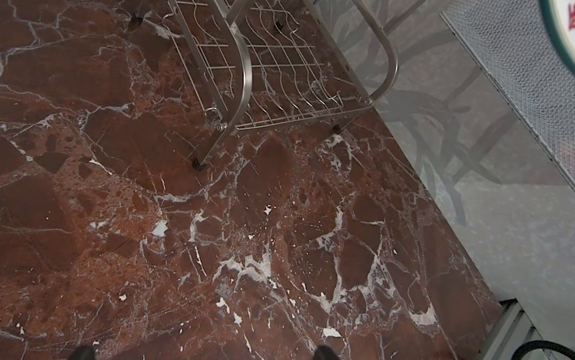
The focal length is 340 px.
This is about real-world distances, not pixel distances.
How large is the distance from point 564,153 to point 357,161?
279mm

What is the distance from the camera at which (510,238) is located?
760 mm

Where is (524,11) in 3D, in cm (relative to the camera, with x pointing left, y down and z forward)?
(-37.0, -25.8, 65.2)

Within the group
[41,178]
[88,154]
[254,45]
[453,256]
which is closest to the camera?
[41,178]

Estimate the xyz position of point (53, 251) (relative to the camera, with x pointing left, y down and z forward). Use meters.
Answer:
(0.214, 0.062, 0.280)

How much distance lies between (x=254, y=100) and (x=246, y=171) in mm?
134

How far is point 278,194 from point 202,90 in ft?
0.59

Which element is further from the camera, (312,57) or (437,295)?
(312,57)

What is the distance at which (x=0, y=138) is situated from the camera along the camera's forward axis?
285 mm

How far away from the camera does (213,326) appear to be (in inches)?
13.96

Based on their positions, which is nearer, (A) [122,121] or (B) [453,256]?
(A) [122,121]

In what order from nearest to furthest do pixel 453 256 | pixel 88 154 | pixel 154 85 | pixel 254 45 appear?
1. pixel 88 154
2. pixel 154 85
3. pixel 254 45
4. pixel 453 256

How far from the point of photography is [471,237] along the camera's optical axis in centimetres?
79.2

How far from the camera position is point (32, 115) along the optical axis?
1.032 feet

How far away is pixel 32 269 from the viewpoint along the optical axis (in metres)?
0.26

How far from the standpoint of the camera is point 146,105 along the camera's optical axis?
41.5cm

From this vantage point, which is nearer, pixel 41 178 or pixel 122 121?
pixel 41 178

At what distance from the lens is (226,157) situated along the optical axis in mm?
465

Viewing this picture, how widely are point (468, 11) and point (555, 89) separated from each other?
17.5 centimetres

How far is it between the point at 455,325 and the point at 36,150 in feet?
2.11

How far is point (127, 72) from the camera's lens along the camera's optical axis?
417 mm

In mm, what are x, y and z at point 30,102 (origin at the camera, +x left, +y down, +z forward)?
(275, -78, 318)

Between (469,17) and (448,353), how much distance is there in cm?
49.6
